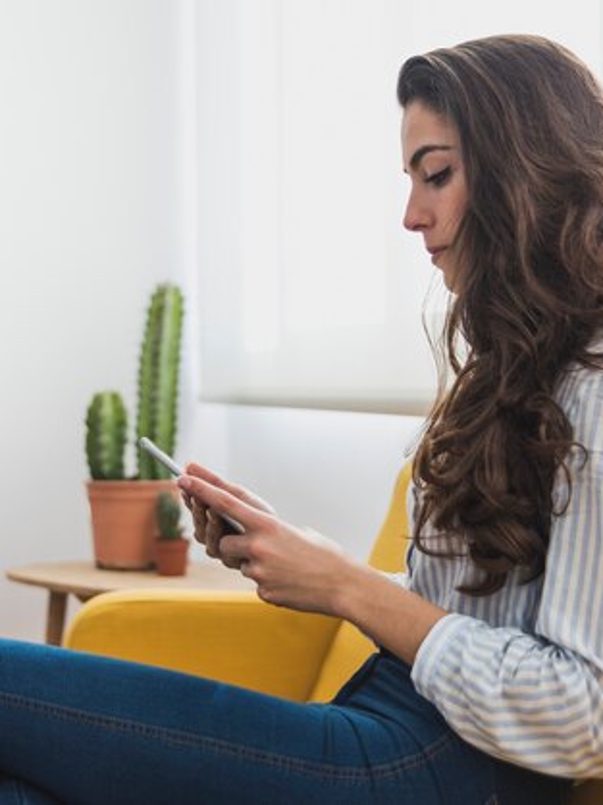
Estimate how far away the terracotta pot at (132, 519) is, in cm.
323.6
